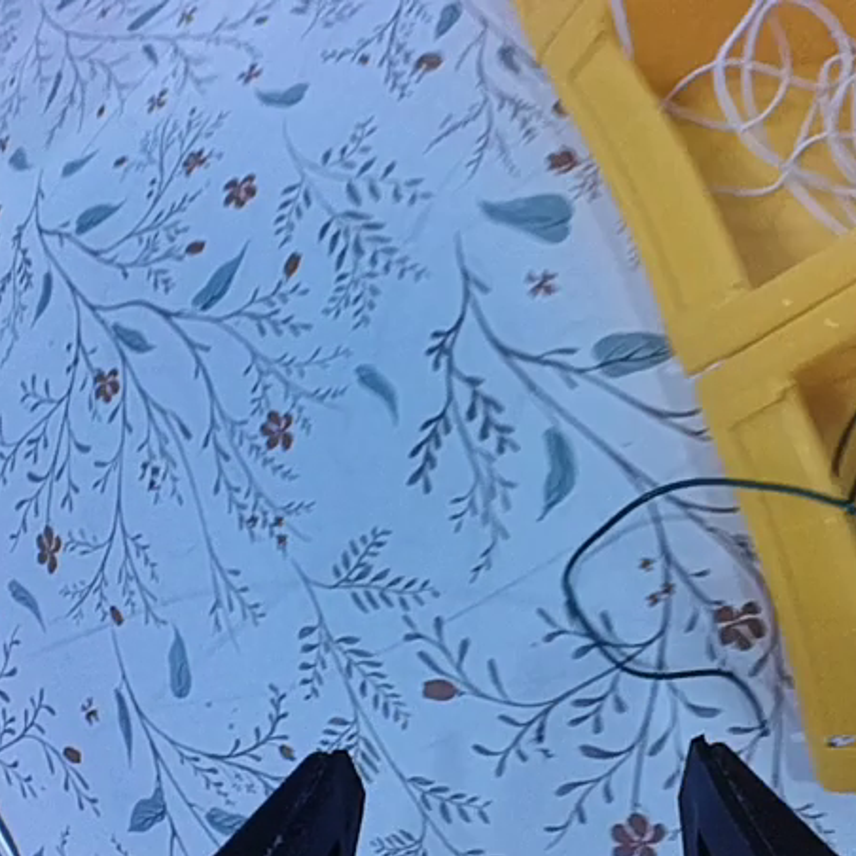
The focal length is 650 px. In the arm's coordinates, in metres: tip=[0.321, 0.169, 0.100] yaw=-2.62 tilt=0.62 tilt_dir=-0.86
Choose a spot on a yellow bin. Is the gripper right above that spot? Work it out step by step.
Yellow bin: pixel (790, 313)
Going straight down, the gripper lands at: (558, 674)
Gap right in the image ≈ 0.062 m
Gap up in the image ≈ 0.089 m
Image right, in the arm's axes = (cos(yaw), sin(yaw)) = (cos(-2.62), sin(-2.62)) = (-0.867, -0.498)
Image up, in the arm's axes = (-sin(yaw), cos(yaw)) = (0.498, -0.867)
Move = gap right · image right + gap up · image up = 0.062 · (-0.867, -0.498) + 0.089 · (0.498, -0.867) = (-0.009, -0.108) m
Goal = tip + move = (0.321, 0.169) + (-0.009, -0.108) = (0.312, 0.061) m
Length of the move = √((-0.009)² + (-0.108)²) = 0.108 m
Lined up (within 0.02 m)? 0.108 ≥ 0.02, so no
